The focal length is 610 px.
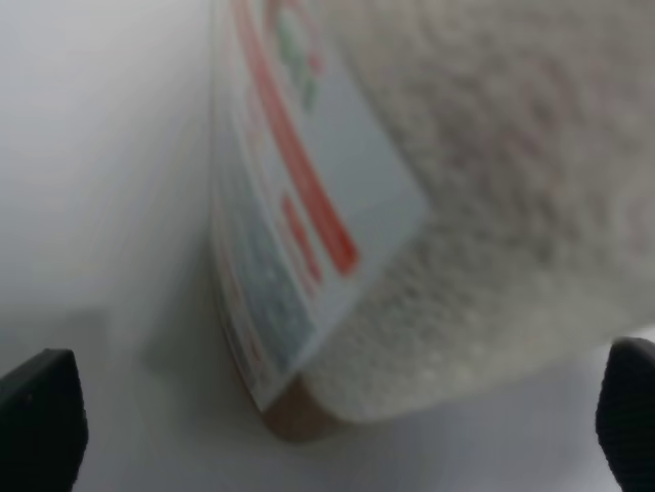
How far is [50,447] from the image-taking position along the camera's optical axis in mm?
106

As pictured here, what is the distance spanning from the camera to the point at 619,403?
0.376 ft

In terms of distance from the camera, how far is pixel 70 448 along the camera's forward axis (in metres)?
0.113

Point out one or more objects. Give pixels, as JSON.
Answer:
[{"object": "bottle", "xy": [338, 205]}]

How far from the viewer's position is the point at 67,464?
0.112 metres

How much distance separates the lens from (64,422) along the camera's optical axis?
0.111m

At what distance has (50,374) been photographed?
106 mm

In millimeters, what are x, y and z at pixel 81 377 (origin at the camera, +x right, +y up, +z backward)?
(-48, -25, -124)

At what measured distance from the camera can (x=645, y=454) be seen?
0.107 metres

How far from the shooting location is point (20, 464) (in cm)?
9.6

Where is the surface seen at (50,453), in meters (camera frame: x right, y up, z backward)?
(-0.047, -0.035, -0.106)

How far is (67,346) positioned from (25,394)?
0.028m
